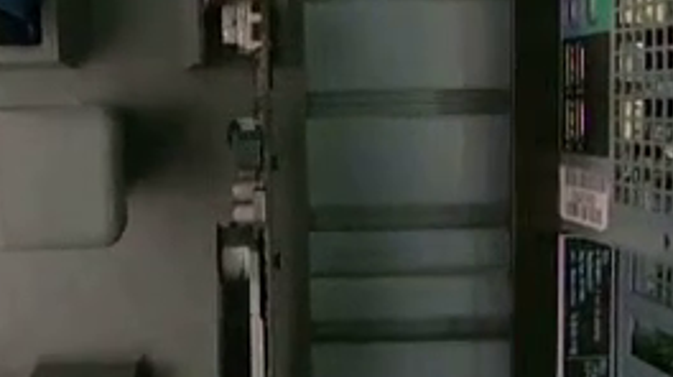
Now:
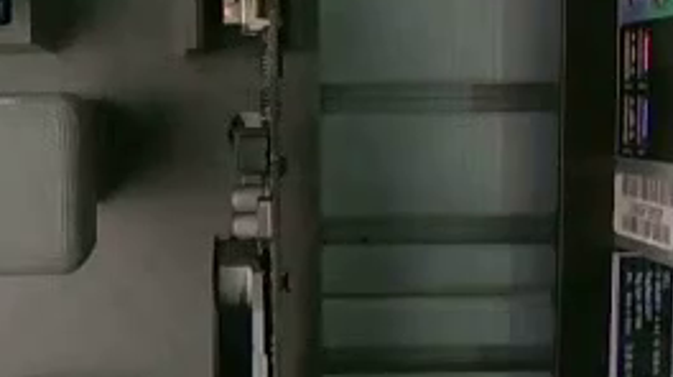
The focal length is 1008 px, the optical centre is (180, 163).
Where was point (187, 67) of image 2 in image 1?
[191, 79]
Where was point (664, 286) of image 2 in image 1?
[603, 263]
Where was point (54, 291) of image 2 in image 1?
[77, 276]
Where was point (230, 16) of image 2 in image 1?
[228, 37]
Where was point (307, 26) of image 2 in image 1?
[293, 44]
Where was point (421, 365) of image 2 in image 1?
[396, 335]
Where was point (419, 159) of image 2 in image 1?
[391, 155]
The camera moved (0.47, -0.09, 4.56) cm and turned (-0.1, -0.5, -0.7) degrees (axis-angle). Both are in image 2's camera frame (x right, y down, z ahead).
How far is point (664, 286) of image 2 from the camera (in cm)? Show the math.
Same point in image 1: (603, 263)
Lens distortion: small
Corrected for the turn = (603, 263) rotated by (0.1, 0.5, 0.7) degrees = (612, 267)
Parallax in x = 612 - 664 = -52 px
Pixels from centre = 612 - 180 = 432 px
Depth = (focal length * move right - pixels from centre * move ahead) / parallax = (1008 * 0.47 - 432 * 4.56) / (-52) = (473.76 - 1969.92) / (-52) = -1496.16 / (-52) = 28.8 cm
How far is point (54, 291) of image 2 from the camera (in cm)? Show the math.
Same point in image 1: (77, 276)
Lens distortion: small
Corrected for the turn = (77, 276) rotated by (0.1, 0.5, 0.7) degrees = (85, 273)
Parallax in x = 85 - 54 = 31 px
Pixels from centre = 85 - 180 = -95 px
Depth = (focal length * move right - pixels from centre * move ahead) / parallax = (1008 * 0.47 - (-95) * 4.56) / 31 = (473.76 - (-433.2)) / 31 = 906.96 / 31 = 29.3 cm
